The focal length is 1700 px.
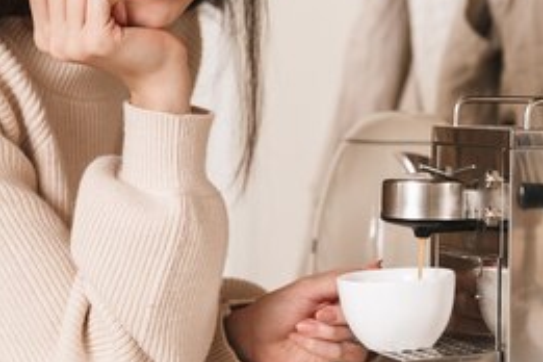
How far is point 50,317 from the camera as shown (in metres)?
1.25

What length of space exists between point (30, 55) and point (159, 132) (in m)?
0.22

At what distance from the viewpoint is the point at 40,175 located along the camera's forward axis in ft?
4.56

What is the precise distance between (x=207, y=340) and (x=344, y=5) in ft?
4.64

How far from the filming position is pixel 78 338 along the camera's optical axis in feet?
4.07

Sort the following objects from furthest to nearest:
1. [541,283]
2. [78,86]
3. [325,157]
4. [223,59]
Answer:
1. [325,157]
2. [223,59]
3. [78,86]
4. [541,283]

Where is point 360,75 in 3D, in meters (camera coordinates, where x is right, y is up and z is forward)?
(0.11, 0.13, 2.13)

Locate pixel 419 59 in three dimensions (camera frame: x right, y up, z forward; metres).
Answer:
(0.18, 0.15, 2.07)

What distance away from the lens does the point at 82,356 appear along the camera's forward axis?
4.06 ft

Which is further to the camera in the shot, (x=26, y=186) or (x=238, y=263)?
(x=238, y=263)

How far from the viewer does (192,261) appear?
1.26 m

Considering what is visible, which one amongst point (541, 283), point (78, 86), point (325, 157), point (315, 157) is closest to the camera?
point (541, 283)

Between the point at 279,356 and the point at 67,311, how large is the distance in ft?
0.80

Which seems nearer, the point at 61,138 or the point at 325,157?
the point at 61,138

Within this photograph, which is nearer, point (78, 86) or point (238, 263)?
point (78, 86)

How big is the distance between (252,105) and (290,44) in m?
1.12

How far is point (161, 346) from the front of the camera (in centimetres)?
126

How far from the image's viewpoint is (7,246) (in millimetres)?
1262

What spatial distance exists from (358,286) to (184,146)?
185 mm

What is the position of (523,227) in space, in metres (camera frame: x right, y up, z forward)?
(0.18, -0.03, 1.20)

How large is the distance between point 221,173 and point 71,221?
1603mm

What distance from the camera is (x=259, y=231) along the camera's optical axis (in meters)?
2.87

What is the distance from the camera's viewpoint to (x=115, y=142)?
153 cm
